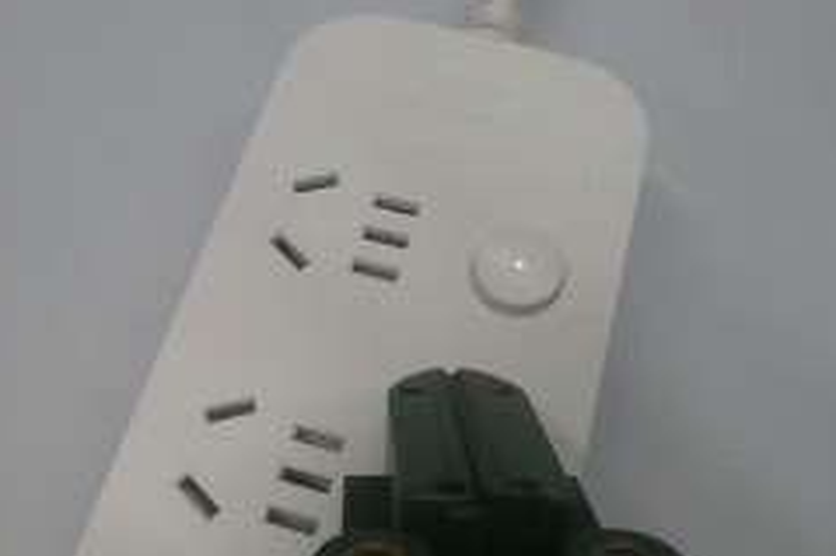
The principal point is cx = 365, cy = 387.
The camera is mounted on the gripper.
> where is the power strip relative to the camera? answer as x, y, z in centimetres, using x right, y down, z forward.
(0.8, -2.2, 12.4)
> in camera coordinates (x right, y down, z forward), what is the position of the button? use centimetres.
(2.4, -1.9, 12.1)
